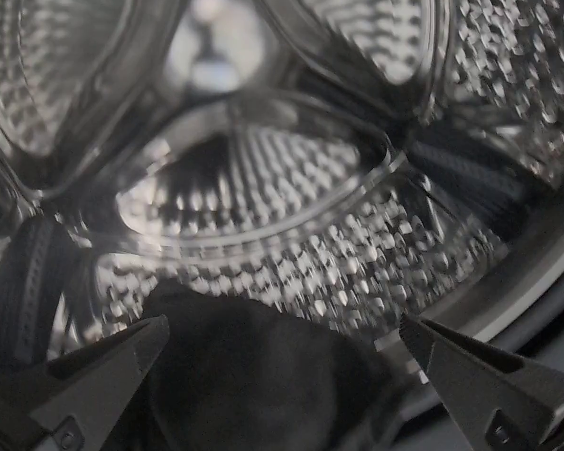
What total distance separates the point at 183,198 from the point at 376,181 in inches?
9.63

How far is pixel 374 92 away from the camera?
226mm

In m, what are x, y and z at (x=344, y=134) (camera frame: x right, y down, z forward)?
(0.069, -0.099, 0.254)

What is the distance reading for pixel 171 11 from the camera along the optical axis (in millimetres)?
119

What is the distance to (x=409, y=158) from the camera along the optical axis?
0.866 feet

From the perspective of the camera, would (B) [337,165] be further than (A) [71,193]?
Yes

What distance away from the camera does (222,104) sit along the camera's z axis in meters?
0.18

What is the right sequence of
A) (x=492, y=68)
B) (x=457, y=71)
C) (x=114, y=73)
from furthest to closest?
(x=457, y=71), (x=492, y=68), (x=114, y=73)

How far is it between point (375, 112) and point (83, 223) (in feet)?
1.12

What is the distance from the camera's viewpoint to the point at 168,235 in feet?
0.92

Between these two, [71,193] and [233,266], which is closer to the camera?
[71,193]

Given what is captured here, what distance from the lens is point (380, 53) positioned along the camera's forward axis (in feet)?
0.67

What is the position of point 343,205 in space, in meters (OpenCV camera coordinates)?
(0.082, -0.026, 0.323)

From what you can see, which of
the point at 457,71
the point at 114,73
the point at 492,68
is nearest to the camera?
the point at 114,73

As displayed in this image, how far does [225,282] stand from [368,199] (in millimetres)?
210

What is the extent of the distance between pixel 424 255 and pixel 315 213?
0.14 meters

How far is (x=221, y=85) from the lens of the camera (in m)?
0.17

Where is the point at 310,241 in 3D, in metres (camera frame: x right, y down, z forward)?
(0.037, 0.021, 0.318)

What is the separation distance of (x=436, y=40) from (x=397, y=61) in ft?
0.19

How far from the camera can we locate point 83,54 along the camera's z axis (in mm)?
123

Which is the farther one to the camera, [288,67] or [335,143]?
[335,143]

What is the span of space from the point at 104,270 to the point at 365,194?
330 millimetres

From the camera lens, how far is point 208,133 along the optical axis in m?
0.20
